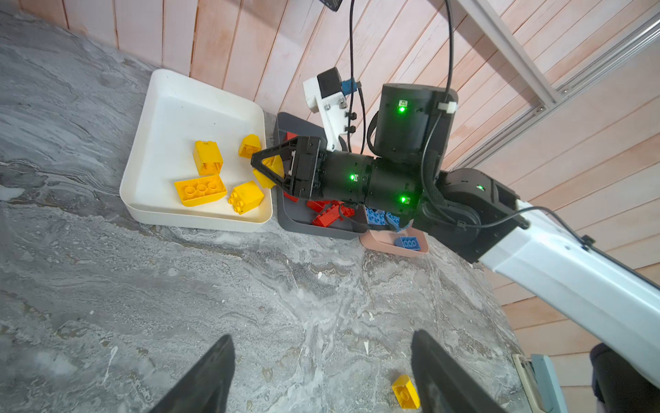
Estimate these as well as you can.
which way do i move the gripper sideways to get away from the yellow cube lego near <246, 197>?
right

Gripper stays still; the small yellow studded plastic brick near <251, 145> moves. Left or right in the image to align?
right

